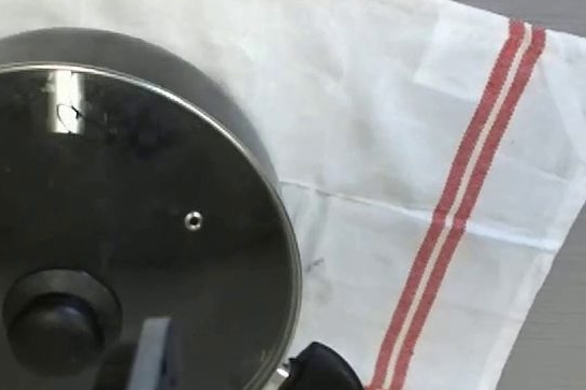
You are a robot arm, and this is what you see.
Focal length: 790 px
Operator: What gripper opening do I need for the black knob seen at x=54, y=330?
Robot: ~4.4 centimeters
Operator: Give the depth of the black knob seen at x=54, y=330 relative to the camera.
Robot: ~37.2 centimeters
